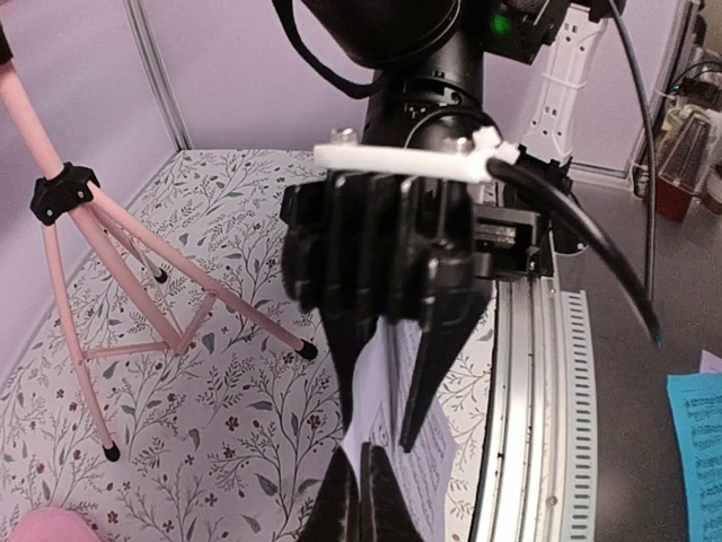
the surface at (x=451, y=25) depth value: 0.13 metres.
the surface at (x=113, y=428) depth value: 0.39 metres.
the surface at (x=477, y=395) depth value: 0.40 metres.
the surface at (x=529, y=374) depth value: 0.41 metres.
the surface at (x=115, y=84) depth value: 0.62 metres.
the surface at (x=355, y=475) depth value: 0.08 metres.
